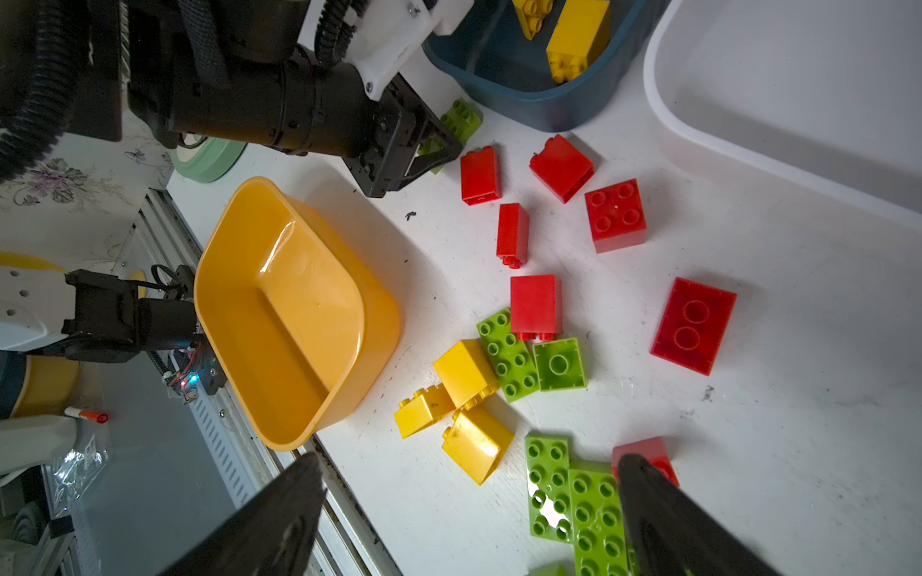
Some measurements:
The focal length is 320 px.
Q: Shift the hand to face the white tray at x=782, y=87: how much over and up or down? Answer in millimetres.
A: right by 204mm, up by 103mm
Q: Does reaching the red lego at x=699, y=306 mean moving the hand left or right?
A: right
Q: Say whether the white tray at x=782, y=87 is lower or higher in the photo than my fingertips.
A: higher
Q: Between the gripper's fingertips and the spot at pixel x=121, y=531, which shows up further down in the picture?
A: the spot at pixel x=121, y=531
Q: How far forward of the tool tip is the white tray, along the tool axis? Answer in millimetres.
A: 176mm
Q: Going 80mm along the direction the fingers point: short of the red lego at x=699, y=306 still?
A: yes
